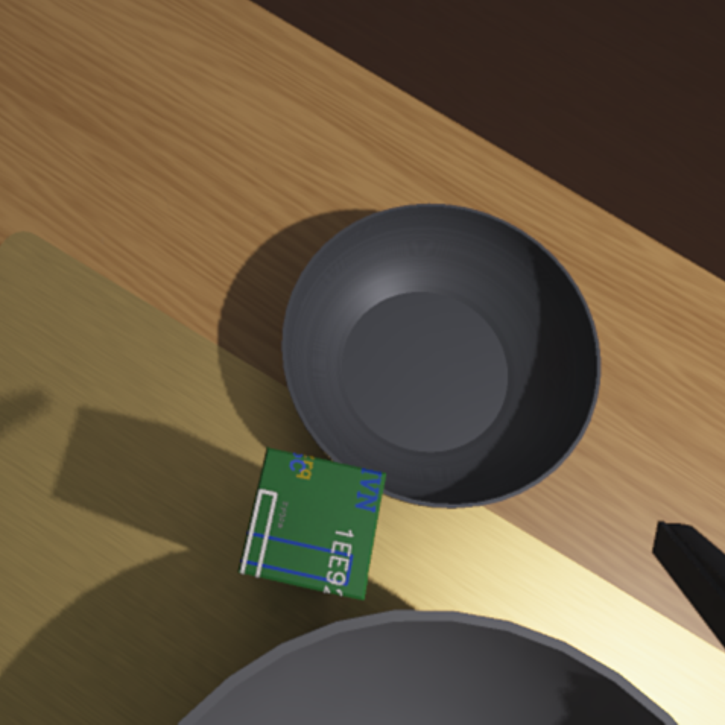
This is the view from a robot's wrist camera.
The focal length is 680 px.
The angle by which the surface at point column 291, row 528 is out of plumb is 90°.
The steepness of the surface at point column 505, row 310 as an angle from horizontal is 35°.
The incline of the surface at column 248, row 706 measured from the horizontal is 64°.
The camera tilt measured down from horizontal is 72°.
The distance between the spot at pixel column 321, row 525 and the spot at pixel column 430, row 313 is 6 inches.
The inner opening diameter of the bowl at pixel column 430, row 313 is 5 inches.
